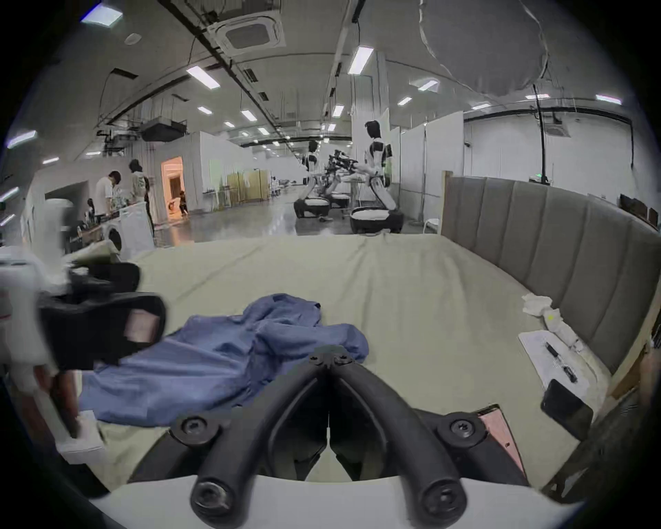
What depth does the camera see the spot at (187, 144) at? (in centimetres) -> I'd say 486.5 cm.
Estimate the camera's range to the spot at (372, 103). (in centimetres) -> The depth is 447.7 cm.
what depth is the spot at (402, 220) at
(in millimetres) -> 2451 mm from the camera.
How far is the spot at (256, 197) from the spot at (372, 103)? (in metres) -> 5.429 m or so.
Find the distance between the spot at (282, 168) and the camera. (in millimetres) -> 6992 mm or so.
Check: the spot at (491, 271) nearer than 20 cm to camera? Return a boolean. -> False
